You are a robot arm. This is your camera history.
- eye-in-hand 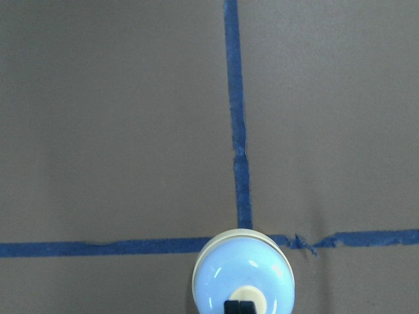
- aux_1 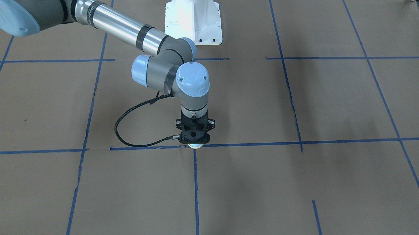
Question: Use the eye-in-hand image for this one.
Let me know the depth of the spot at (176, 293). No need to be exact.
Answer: Roughly 209 mm

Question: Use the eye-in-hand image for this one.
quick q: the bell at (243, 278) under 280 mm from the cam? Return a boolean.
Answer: True

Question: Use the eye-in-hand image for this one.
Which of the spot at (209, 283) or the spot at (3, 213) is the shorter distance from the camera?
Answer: The spot at (209, 283)

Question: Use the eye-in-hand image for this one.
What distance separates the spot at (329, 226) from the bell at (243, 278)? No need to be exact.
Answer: Roughly 73 mm

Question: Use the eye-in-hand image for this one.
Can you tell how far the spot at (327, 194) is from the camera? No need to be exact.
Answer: Roughly 205 mm

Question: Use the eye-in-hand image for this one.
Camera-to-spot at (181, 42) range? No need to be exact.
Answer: Roughly 218 mm

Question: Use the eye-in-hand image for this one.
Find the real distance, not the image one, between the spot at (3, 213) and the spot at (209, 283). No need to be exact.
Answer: Roughly 157 mm

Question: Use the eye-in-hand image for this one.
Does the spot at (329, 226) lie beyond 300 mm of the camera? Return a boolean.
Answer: False

